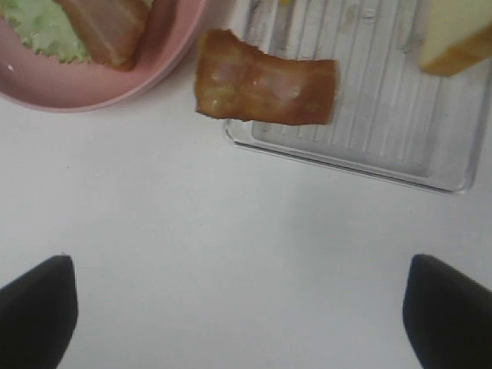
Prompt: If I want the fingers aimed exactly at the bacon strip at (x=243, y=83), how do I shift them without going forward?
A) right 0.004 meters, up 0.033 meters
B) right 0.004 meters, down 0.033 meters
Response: A) right 0.004 meters, up 0.033 meters

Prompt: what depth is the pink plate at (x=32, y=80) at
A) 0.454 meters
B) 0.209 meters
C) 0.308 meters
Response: C) 0.308 meters

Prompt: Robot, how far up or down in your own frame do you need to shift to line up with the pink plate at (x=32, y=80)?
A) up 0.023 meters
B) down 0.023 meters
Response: A) up 0.023 meters

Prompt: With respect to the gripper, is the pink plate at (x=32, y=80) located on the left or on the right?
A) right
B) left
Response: B) left

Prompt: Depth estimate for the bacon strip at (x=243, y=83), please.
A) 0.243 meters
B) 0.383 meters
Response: A) 0.243 meters

